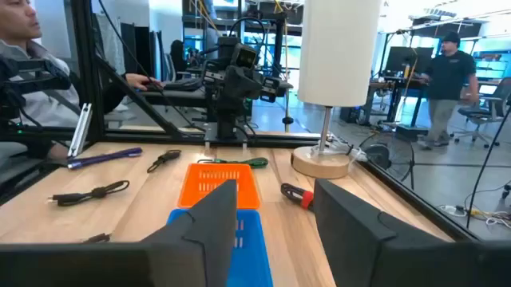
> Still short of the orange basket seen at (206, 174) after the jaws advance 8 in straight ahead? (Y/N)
Y
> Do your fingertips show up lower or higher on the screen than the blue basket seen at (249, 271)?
Higher
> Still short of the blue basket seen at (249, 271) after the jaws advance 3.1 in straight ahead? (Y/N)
Y
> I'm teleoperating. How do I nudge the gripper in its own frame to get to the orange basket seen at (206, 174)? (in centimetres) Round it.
10 cm to the left, 16 cm down, 33 cm forward
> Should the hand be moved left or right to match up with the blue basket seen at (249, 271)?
Left
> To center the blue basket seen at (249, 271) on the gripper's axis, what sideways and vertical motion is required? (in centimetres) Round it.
2 cm to the left, 17 cm down
